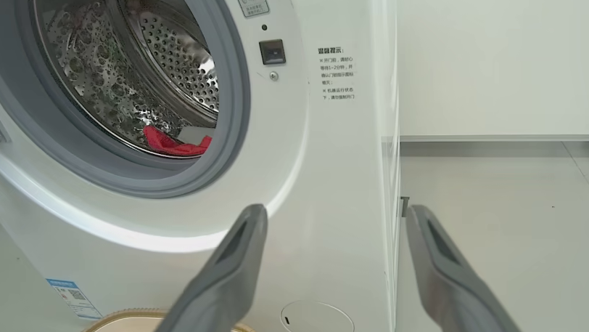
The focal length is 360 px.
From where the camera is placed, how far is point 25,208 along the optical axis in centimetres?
49.1

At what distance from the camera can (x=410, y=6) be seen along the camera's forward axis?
2.649 feet

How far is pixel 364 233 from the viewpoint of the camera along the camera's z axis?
0.37 m

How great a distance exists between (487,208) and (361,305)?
473 mm

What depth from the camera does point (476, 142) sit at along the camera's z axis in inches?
39.94

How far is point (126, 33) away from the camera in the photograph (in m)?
0.70

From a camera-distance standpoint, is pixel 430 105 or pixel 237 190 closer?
pixel 237 190

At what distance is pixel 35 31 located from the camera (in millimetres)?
452

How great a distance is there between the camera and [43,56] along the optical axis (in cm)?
47.3

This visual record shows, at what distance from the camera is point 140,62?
0.71 meters

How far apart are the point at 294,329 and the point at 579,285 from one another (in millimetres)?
483

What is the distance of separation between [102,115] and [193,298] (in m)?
0.63

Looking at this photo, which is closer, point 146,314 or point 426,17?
point 146,314

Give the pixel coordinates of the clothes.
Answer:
[170,142]

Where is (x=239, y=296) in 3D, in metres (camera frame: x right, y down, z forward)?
(-0.013, 0.030, 0.081)

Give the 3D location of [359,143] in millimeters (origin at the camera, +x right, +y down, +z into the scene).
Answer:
(57, -20, 321)

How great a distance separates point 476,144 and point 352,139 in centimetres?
83.5

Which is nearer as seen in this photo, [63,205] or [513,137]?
[63,205]
